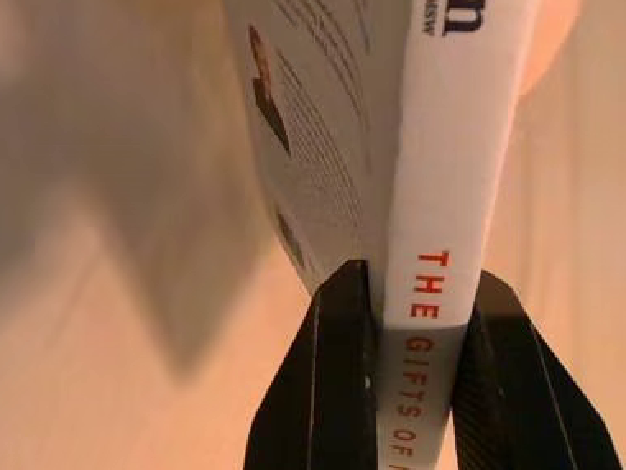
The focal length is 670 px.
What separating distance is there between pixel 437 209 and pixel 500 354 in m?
0.020

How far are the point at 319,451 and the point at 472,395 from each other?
22 millimetres

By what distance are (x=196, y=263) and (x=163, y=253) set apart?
1.5 centimetres

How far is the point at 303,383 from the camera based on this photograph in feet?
0.249

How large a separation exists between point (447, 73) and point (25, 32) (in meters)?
0.161

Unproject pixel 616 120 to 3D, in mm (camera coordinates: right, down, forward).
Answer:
(371, -139, 792)

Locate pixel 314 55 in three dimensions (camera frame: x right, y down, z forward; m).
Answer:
(0.000, -0.028, 0.103)

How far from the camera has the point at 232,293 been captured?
253 millimetres

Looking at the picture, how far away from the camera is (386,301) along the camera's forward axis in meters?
0.081

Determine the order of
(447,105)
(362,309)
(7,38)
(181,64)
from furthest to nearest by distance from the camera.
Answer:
(181,64) > (7,38) > (362,309) > (447,105)

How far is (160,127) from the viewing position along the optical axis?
8.89 inches

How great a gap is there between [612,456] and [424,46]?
4.6 cm

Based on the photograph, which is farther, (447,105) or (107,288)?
(107,288)

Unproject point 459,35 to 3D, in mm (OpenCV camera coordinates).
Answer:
(14, -19, 61)

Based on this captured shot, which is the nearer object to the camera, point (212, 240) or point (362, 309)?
point (362, 309)

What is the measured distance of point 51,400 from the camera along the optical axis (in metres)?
0.194

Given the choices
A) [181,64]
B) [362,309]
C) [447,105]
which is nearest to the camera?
[447,105]

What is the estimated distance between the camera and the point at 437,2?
0.197 ft

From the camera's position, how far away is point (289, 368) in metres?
0.078

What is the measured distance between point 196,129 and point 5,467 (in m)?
0.119

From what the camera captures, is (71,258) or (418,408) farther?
(71,258)

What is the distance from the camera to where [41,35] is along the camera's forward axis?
192mm

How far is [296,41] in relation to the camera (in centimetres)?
11.5
